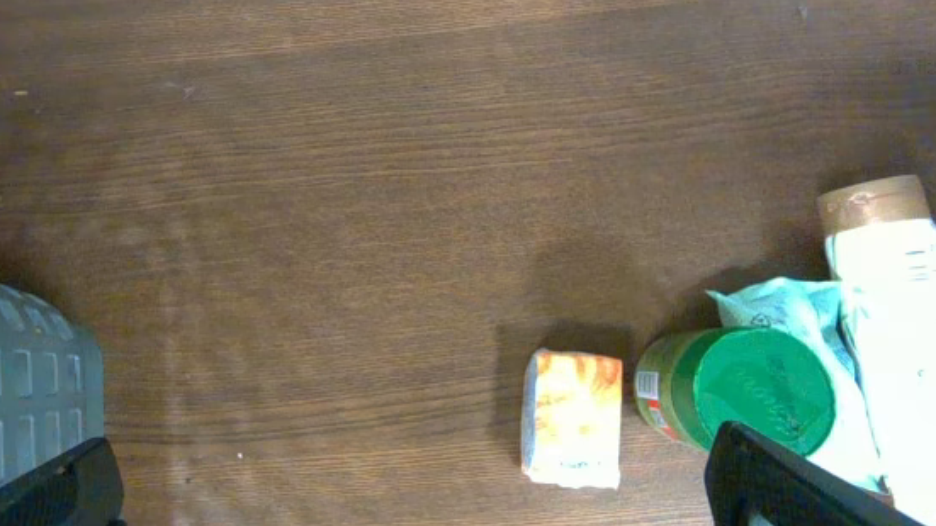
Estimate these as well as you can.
TCP lateral offset to the package at pixel <571, 423> - 0.098 meters to the right
end effector lateral offset to the lid at pixel <763, 389> - 0.174 meters to the right
jaw tips to the lid at pixel <763, 389> forward along the approach axis - 0.141 meters
the package at pixel <571, 423> distance from lens - 0.316 meters
